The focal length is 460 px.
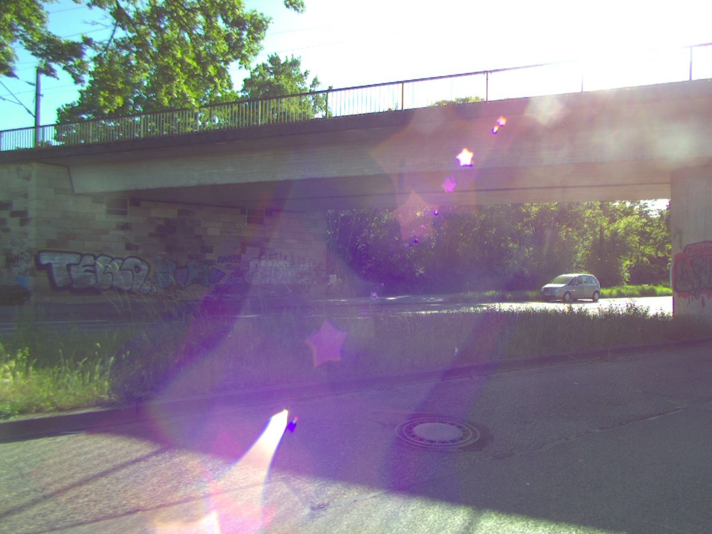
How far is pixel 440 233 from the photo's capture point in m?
38.2

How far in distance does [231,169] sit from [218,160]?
2.11 feet

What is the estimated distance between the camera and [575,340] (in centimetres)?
751

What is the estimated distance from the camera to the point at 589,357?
714 cm

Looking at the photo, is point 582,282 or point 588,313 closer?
point 588,313

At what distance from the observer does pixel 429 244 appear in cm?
3686

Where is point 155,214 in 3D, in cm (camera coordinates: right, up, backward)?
(-907, 231, -2152)

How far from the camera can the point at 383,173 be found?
15275 mm

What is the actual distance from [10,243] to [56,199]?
2.61m

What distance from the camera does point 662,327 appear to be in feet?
28.5

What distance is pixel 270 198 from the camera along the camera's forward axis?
2165cm

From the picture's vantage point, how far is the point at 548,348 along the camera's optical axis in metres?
7.19

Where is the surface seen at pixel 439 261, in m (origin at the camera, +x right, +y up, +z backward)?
(6.46, 0.37, -34.44)

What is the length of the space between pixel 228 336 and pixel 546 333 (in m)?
5.34

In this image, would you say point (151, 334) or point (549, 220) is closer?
point (151, 334)

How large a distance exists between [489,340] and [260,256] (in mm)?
18083

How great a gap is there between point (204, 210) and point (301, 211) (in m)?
4.81

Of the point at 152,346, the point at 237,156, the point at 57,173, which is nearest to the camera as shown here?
the point at 152,346

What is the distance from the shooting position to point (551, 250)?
36378 mm

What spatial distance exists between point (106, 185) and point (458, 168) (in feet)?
47.2

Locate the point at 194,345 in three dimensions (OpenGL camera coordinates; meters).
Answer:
(-2.23, -1.05, -6.56)

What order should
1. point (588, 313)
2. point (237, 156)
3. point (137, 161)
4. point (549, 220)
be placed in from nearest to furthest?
1. point (588, 313)
2. point (237, 156)
3. point (137, 161)
4. point (549, 220)

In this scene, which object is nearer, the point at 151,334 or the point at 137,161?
the point at 151,334
